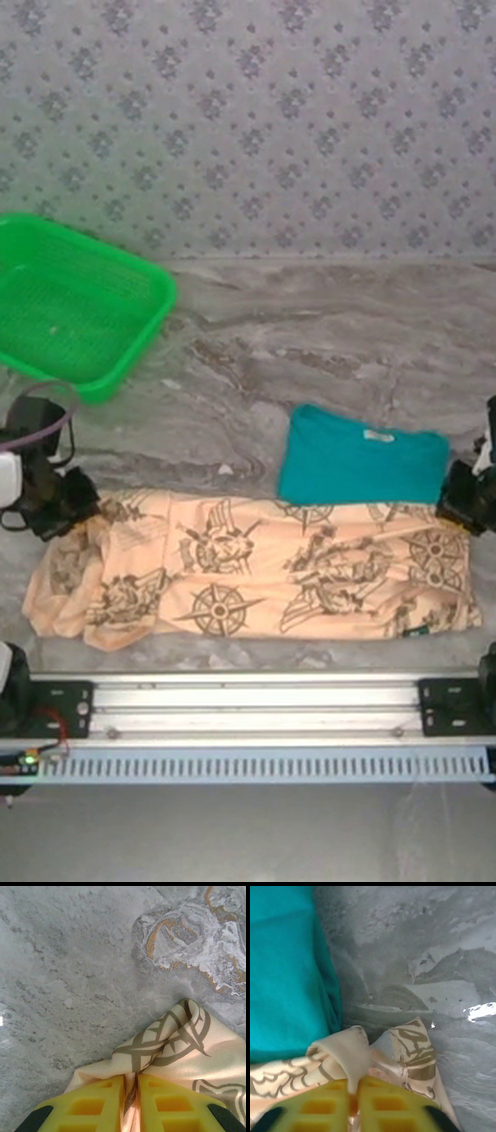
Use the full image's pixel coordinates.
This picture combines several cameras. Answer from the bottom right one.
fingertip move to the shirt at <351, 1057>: left: 0.1 cm, up: 1.7 cm, back: 0.1 cm
